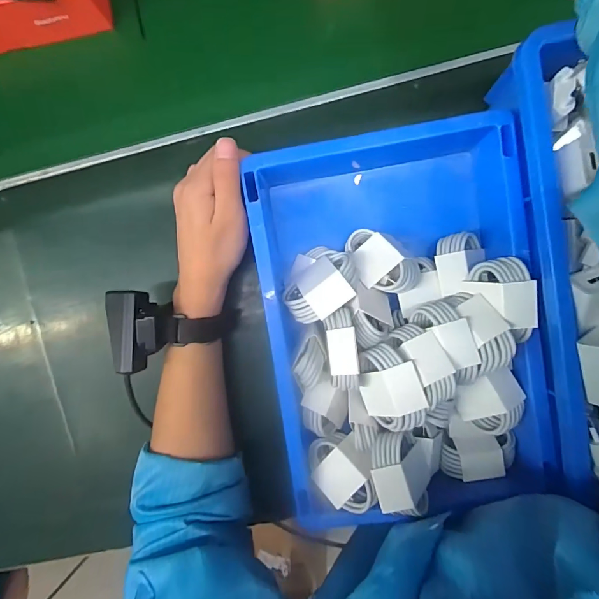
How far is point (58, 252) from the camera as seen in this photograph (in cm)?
37.8

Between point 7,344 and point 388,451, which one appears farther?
point 7,344

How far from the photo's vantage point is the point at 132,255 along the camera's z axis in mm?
379

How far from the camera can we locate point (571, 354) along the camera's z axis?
265mm

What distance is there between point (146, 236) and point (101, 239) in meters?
0.04

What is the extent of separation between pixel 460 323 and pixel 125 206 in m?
0.33

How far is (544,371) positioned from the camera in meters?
0.29

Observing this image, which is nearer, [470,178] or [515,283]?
[515,283]

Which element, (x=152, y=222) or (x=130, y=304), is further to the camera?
(x=152, y=222)

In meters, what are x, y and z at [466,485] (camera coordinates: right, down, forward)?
(0.144, 0.161, 0.329)

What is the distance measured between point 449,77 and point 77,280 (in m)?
0.40

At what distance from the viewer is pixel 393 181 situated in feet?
1.14

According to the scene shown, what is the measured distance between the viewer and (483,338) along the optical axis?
0.28 m

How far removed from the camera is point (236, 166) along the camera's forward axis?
0.30m

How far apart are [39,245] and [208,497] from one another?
0.959ft

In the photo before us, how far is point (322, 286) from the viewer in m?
0.30

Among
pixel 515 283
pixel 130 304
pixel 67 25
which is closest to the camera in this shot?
pixel 515 283

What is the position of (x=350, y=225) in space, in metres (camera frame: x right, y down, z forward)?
(0.047, -0.068, 0.352)

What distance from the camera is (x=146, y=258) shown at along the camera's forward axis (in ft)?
1.25

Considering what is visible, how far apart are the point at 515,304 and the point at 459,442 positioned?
0.13 meters

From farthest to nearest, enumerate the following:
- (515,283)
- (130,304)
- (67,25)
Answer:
1. (67,25)
2. (130,304)
3. (515,283)

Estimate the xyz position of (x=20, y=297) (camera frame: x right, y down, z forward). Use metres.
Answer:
(-0.281, -0.002, 0.384)

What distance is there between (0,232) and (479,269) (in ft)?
1.47
